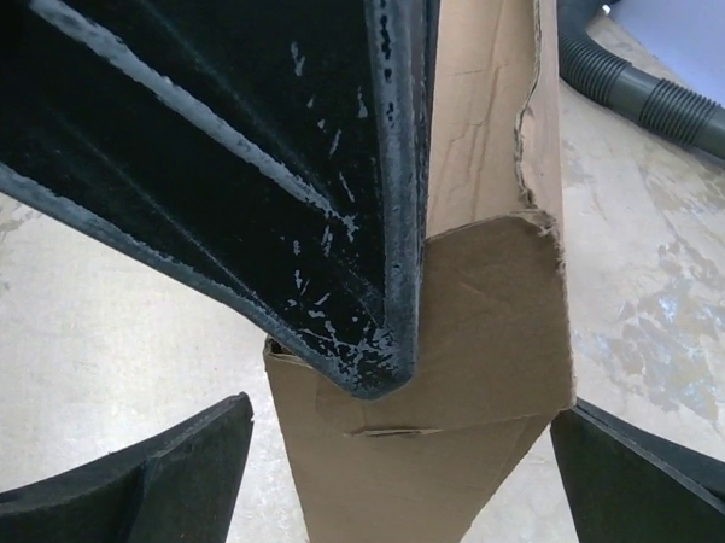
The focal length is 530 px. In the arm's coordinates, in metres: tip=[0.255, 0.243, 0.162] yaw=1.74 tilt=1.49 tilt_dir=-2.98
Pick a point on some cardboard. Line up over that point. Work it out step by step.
Cardboard: at (438, 422)
Where the gripper would land: (401, 389)
Offset right in the image ≈ 0.004 m
Offset up in the image ≈ -0.025 m
Image right, in the arm's axes = (cos(yaw), sin(yaw)) = (cos(1.74), sin(1.74)) = (-0.168, 0.986)
Image up, in the arm's axes = (-sin(yaw), cos(yaw)) = (-0.986, -0.168)
Move = offset right × image right + offset up × image up = 0.004 × (-0.168, 0.986) + (-0.025) × (-0.986, -0.168) = (0.024, 0.008) m
New position = tip + move = (0.255, 0.243) + (0.024, 0.008) = (0.279, 0.251) m
Length of the move = √(0.024² + 0.008²) = 0.025 m
Lined up before moving (within 0.02 m)? 0.025 ≥ 0.02, so no
